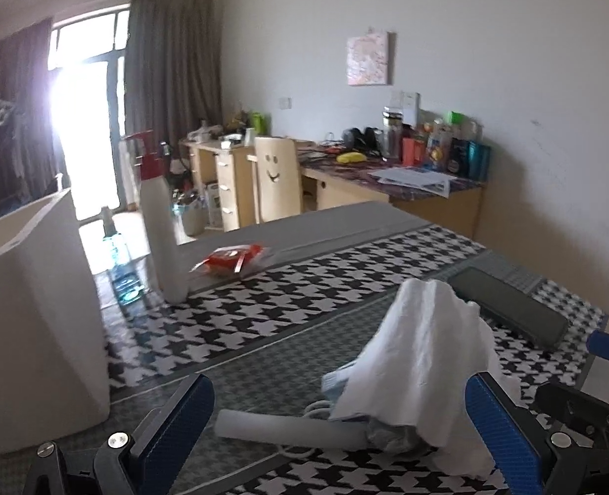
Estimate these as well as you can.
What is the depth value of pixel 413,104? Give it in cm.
124.0
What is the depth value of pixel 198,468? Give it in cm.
16.1
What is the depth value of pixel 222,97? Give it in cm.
329.7
